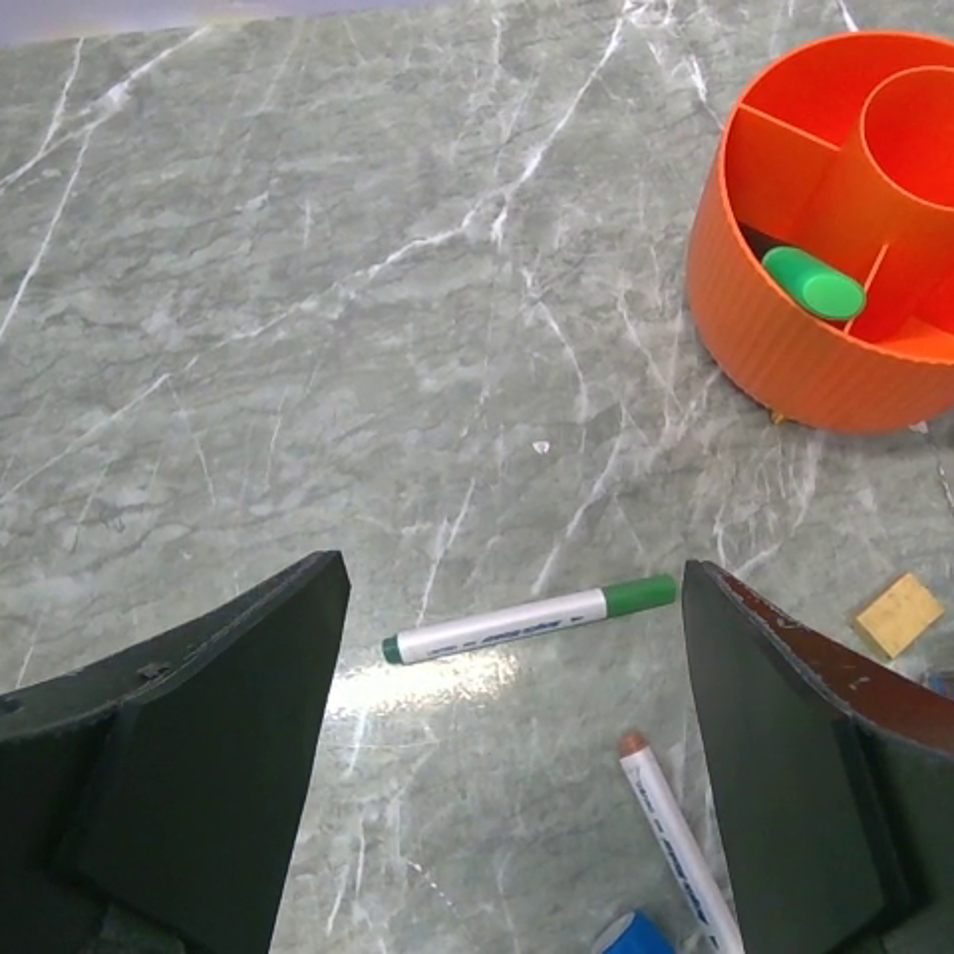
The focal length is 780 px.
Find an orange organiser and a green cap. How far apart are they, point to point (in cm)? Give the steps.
Orange organiser: at (901, 158), depth ≈ 30.4 cm
Green cap: at (817, 287), depth ≈ 26.2 cm
Difference in the image plane ≈ 7.9 cm
Depth difference = 30.4 - 26.2 = 4.2 cm
Straight-line distance = √(difference in the image plane² + depth difference²) = √(7.9² + 4.2²) = 8.9 cm
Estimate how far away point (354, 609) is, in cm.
32.8
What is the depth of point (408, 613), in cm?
32.8
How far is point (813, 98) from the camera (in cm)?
32.9
